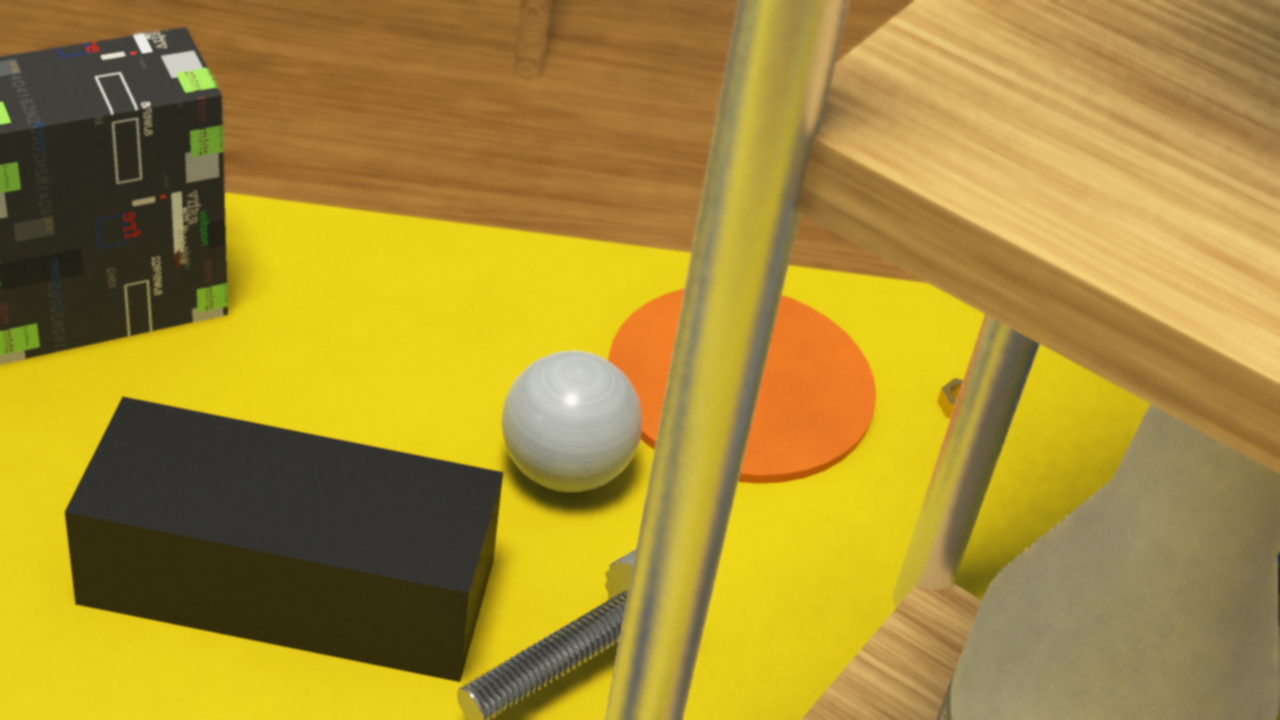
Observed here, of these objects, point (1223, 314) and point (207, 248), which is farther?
point (207, 248)

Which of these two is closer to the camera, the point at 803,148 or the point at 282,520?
the point at 803,148

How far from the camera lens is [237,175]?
175.7 centimetres

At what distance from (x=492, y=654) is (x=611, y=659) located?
0.03m

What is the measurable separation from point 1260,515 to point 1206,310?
0.228ft

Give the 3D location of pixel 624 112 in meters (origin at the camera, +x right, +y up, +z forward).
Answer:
(-0.015, 0.238, 1.895)

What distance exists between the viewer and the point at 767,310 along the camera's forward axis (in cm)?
32.1

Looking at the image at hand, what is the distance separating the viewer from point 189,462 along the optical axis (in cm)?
54.3

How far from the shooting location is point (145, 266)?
613mm

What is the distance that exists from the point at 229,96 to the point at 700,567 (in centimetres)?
155.2

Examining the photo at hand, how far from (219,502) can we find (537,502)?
10.6 centimetres

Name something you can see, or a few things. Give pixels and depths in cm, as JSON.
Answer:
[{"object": "block", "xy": [284, 538], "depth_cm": 52.8}]

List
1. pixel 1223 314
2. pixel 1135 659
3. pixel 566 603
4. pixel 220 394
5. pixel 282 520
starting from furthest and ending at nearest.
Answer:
pixel 220 394 → pixel 566 603 → pixel 282 520 → pixel 1135 659 → pixel 1223 314

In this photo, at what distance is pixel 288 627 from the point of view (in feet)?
1.79

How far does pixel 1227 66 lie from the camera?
0.33 m

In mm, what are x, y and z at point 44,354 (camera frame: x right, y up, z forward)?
(-187, 2, 619)

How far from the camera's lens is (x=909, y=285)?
2.286ft

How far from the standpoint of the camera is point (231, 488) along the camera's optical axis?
1.767 ft
